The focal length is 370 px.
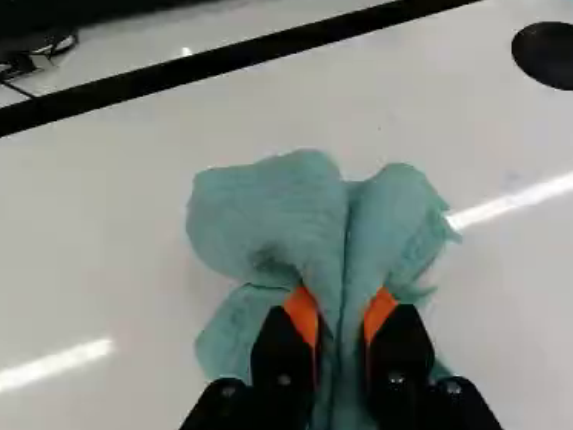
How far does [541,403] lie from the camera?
0.585 feet

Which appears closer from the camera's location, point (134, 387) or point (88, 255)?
point (134, 387)

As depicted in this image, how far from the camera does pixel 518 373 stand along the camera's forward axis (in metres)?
0.187

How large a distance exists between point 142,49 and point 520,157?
33.6 cm

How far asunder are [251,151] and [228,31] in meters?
0.140

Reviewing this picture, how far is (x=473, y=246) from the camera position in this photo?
0.228 m

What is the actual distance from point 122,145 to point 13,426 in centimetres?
19.7

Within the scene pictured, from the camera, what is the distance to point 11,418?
0.719ft

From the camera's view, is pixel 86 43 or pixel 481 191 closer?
pixel 481 191

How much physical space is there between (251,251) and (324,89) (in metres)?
0.207

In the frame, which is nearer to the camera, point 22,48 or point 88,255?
point 88,255

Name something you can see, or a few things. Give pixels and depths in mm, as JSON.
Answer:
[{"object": "towel", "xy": [257, 220], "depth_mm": 154}, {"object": "grommet", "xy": [566, 56], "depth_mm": 298}]

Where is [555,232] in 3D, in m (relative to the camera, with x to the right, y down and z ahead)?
(0.182, 0.012, 0.224)

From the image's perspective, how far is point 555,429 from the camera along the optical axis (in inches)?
6.74

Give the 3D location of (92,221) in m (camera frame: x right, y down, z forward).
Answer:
(-0.133, 0.006, 0.279)

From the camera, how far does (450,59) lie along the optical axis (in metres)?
0.315

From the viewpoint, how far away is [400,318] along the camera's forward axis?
125 mm

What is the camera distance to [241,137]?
300 mm
